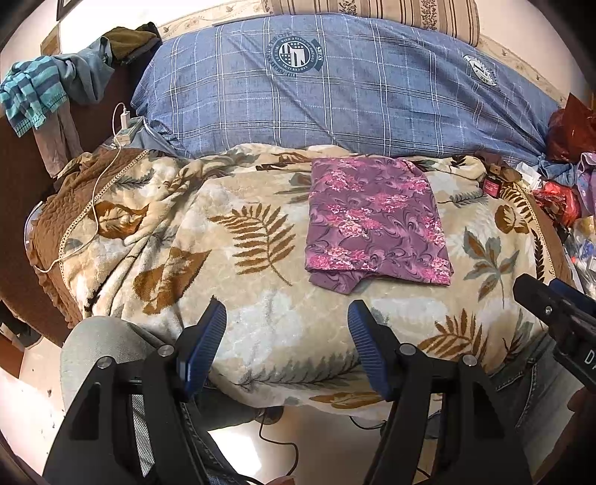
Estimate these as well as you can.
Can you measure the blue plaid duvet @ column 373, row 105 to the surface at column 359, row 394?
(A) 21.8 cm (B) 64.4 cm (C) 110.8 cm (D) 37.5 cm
(B) 64.4 cm
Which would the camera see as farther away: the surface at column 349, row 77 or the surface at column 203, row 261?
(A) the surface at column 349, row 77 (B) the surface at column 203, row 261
(A) the surface at column 349, row 77
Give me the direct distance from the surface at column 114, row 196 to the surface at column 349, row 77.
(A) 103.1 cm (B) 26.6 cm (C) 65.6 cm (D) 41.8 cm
(C) 65.6 cm
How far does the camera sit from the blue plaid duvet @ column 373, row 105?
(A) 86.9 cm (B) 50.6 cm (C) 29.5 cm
(B) 50.6 cm
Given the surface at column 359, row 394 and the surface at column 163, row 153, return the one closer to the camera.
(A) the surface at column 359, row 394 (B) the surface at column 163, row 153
(A) the surface at column 359, row 394
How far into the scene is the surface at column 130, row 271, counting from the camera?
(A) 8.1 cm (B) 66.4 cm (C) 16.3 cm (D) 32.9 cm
(D) 32.9 cm
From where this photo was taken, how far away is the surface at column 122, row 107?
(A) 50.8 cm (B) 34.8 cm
(A) 50.8 cm
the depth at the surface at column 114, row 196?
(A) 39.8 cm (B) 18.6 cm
(A) 39.8 cm
